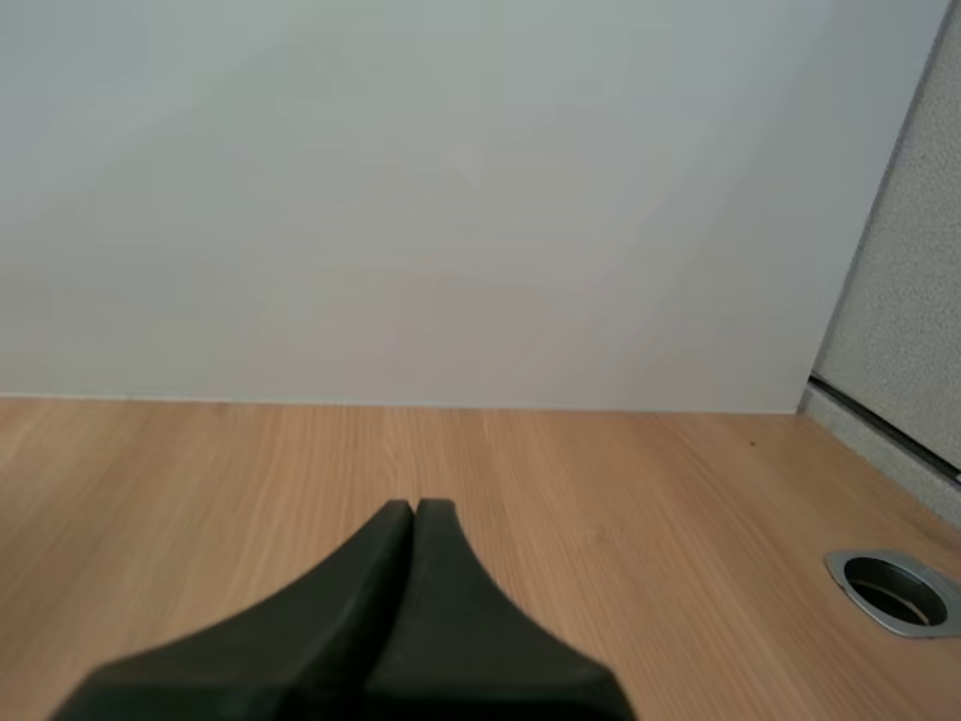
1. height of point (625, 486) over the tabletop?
It's 0.000 meters up.
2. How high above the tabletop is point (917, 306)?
Its height is 0.139 meters.
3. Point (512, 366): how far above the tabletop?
Its height is 0.042 meters.
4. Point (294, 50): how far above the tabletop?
Its height is 0.264 meters.
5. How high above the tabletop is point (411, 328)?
Its height is 0.072 meters.
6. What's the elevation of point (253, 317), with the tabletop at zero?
Its height is 0.076 meters.
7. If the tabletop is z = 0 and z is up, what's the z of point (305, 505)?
It's 0.000 meters up.
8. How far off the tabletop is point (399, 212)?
Its height is 0.165 meters.
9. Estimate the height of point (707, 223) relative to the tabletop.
It's 0.177 meters up.
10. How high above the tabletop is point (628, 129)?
Its height is 0.240 meters.
